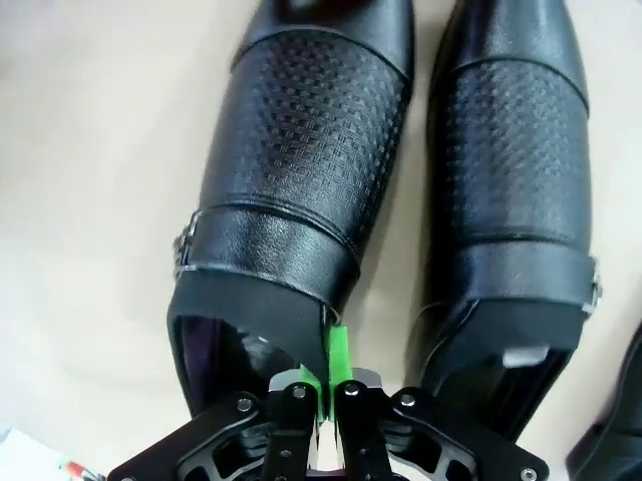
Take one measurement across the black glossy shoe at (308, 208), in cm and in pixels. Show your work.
Real size ≈ 6.6 cm
Edges: (203, 176), (370, 228)
Apparent size = sqrt((370 - 203)^2 + (228 - 176)^2) = 175 px
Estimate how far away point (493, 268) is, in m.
0.119
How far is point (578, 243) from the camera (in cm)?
11.7
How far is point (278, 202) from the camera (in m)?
0.115
